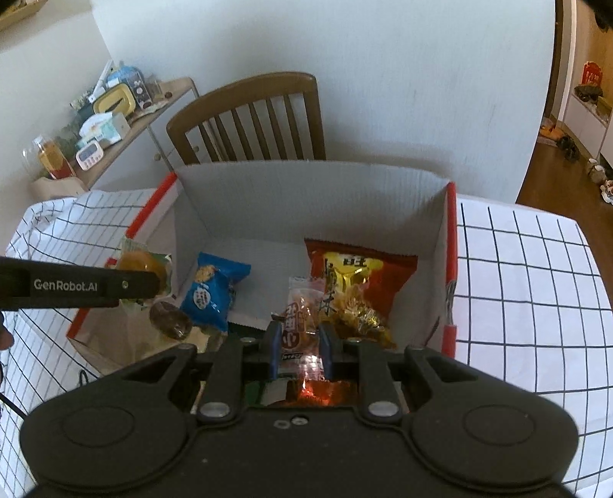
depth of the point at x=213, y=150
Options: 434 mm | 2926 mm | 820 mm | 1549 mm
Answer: 820 mm
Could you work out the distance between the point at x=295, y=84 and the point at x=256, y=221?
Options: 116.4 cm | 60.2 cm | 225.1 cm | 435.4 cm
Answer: 60.2 cm
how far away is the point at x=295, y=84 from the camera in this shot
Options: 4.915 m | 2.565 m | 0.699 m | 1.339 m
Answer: 0.699 m
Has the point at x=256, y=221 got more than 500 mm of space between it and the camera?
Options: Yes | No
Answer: No
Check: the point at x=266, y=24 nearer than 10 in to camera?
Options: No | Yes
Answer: No
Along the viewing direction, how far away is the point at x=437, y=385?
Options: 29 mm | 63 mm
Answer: 63 mm
